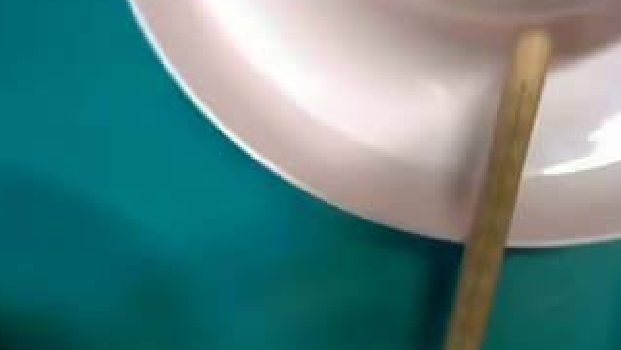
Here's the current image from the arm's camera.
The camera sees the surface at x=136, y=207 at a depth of 16.4 cm.
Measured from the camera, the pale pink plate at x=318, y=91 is 14.9 cm away.
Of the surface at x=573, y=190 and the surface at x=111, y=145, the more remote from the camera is the surface at x=111, y=145.
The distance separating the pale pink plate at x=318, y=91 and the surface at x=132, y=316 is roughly 7.3 cm.
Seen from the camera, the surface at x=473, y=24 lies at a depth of 14.8 cm.
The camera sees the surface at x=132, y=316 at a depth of 16.0 cm.
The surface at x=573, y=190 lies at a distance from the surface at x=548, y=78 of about 2.8 cm.
